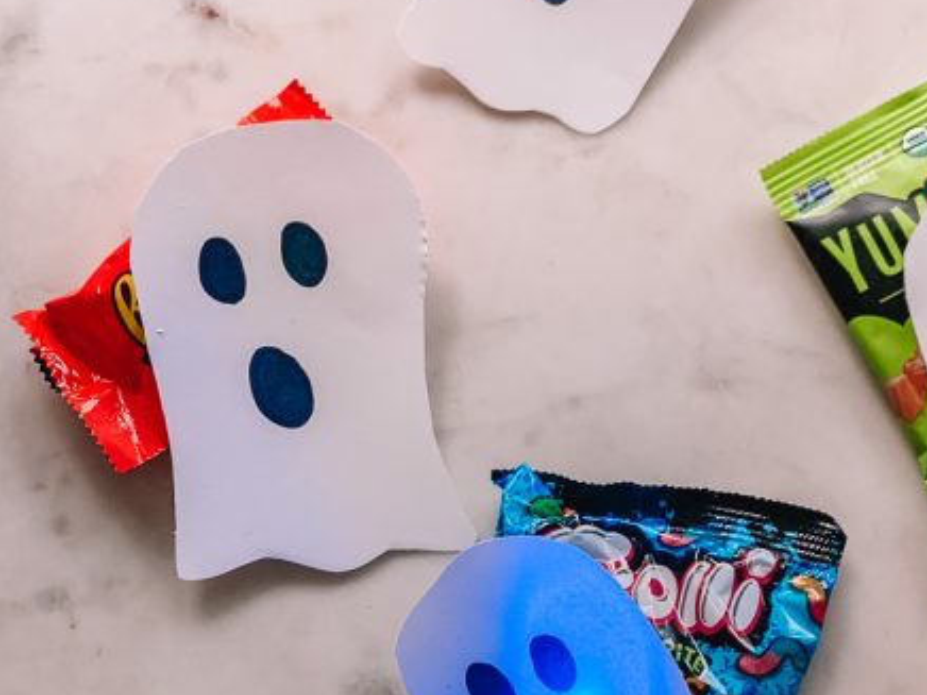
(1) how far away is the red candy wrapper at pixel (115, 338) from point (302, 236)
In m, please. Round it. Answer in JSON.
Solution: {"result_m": 0.05}
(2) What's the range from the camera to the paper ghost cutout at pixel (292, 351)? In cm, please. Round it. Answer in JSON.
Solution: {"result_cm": 63}
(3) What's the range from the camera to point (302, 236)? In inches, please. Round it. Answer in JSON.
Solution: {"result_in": 25}
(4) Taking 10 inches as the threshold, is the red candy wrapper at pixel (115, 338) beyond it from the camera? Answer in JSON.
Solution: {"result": true}
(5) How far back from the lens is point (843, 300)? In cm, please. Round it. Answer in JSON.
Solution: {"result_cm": 63}
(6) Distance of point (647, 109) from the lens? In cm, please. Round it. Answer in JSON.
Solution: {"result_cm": 64}
